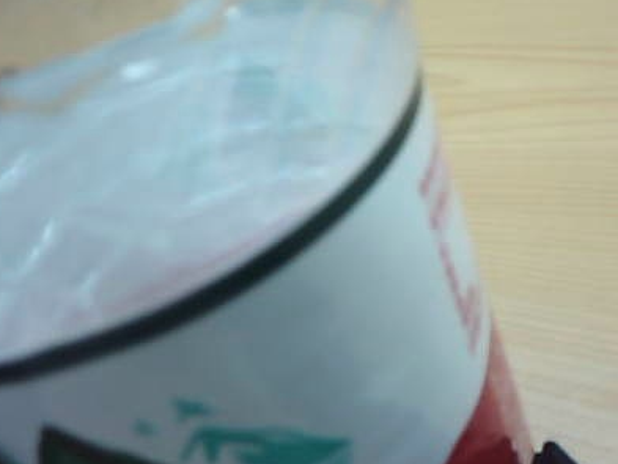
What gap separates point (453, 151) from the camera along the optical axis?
0.279 metres

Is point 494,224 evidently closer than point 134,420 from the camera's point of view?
No

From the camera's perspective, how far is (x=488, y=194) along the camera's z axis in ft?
0.829

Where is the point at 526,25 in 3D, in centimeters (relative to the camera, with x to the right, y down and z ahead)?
(10.6, -10.0, 34.0)

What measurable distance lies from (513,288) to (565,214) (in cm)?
3.7

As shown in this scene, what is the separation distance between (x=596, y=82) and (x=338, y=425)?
0.256 m

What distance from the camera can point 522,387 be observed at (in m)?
0.189

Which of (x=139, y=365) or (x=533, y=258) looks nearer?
(x=139, y=365)

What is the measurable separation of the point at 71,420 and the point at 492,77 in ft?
0.929

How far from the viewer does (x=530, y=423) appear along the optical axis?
181 millimetres

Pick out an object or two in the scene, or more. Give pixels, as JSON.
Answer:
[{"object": "bottle", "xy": [220, 288]}]

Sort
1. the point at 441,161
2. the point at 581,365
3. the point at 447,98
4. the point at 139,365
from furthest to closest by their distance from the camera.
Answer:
the point at 447,98
the point at 441,161
the point at 581,365
the point at 139,365

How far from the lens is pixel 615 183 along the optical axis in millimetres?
237

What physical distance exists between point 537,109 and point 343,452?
0.241m

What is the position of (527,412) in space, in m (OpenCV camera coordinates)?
(0.056, 0.046, 0.183)

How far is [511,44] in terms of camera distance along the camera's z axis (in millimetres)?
330

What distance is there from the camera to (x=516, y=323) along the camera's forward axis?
0.673 feet

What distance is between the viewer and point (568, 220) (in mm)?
230
